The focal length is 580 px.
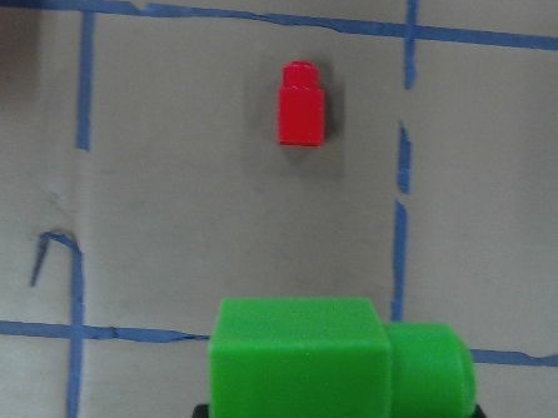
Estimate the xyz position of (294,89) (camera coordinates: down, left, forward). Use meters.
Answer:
(-0.082, -0.011, 0.402)

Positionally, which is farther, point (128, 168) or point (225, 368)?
point (128, 168)

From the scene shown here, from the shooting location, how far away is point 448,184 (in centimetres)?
43.7

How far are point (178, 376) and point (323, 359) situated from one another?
0.343 meters

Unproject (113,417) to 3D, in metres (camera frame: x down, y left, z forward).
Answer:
(0.157, 0.125, 0.439)

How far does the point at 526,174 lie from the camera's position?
0.437 metres

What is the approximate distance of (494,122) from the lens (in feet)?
1.430

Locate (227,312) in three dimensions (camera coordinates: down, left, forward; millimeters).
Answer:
(25, 12, 140)

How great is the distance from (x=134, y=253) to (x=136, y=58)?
14.3 cm

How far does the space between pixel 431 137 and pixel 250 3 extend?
0.544 feet

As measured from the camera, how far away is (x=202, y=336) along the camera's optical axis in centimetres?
43.7

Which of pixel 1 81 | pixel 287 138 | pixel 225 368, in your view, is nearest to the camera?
pixel 225 368

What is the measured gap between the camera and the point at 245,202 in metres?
0.435

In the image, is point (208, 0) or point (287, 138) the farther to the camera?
point (208, 0)

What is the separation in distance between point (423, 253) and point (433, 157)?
73mm

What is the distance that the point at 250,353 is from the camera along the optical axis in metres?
0.119

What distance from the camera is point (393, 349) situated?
0.132 metres

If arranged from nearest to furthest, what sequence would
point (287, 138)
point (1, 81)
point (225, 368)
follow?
point (225, 368), point (287, 138), point (1, 81)

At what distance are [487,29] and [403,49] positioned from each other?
6.5 centimetres

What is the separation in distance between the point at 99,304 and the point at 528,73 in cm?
36.5

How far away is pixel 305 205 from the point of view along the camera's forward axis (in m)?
0.436

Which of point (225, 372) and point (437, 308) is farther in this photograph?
point (437, 308)

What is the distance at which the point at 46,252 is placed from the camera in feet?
1.425
